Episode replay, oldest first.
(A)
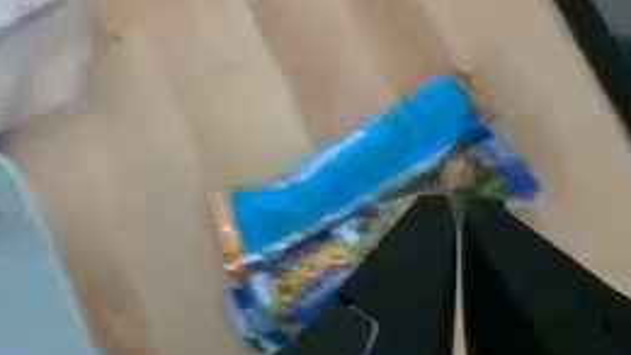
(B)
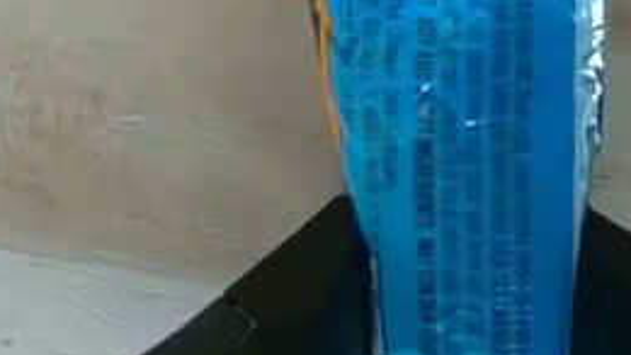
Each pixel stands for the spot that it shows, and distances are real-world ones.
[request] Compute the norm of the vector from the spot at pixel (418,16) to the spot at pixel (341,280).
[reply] 3cm
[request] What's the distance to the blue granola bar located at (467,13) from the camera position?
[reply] 8cm
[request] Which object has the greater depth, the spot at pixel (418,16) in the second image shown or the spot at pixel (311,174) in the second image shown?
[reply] the spot at pixel (311,174) in the second image shown
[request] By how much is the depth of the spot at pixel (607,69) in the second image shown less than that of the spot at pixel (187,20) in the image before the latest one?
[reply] 25cm
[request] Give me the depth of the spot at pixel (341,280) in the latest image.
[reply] 8cm
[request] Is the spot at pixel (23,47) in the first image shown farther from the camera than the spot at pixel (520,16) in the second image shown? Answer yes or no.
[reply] yes
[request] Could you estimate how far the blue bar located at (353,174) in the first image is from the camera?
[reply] 32cm
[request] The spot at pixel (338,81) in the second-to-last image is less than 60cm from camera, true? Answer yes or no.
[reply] yes
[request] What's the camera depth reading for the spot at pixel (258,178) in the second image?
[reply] 11cm
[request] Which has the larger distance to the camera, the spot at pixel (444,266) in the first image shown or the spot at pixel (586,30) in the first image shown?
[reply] the spot at pixel (586,30) in the first image shown
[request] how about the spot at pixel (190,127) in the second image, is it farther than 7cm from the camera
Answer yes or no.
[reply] yes
